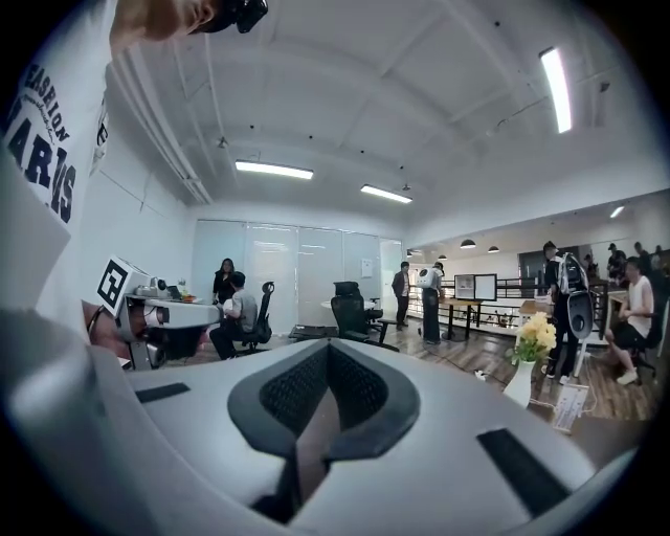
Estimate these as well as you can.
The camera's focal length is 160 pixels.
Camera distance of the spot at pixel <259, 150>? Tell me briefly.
Along the camera's viewing axis, the spot at pixel <259, 150> is 93.8 in out.
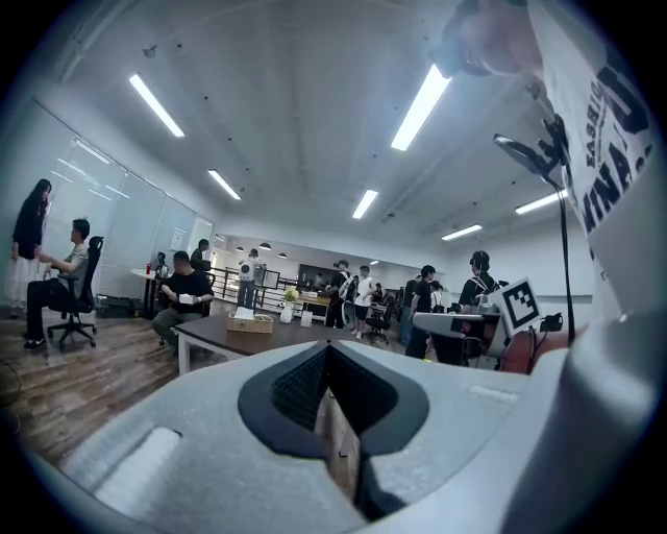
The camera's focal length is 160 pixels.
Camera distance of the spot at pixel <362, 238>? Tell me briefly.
Along the camera's viewing axis, the spot at pixel <362, 238> is 188.6 in out.
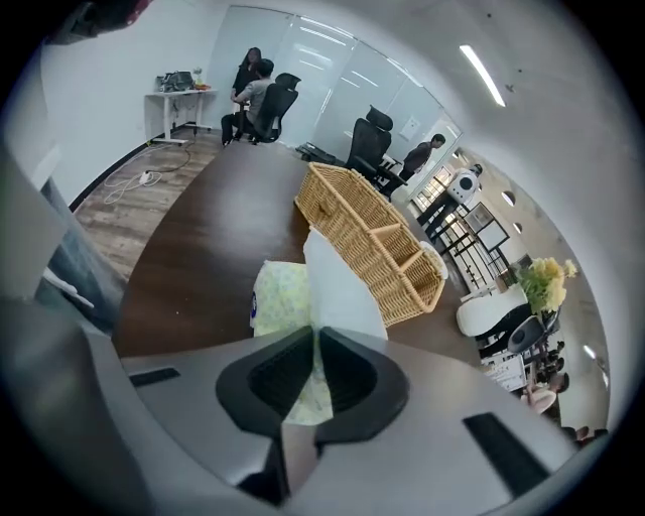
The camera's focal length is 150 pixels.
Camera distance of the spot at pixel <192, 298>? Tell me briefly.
Along the camera's viewing axis, the spot at pixel <192, 298> is 5.4 in out.
